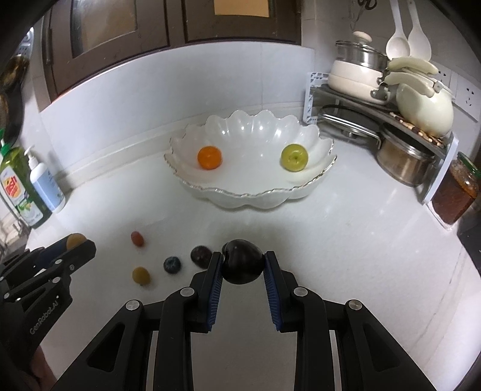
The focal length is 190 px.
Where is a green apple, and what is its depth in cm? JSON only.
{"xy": [294, 156], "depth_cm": 29.2}
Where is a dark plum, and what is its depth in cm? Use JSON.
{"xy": [242, 261], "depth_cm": 10.4}
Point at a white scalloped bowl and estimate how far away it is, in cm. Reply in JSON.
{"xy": [255, 195], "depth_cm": 20.0}
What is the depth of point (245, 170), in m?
0.330
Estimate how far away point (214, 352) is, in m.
0.141
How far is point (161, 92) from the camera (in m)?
0.334
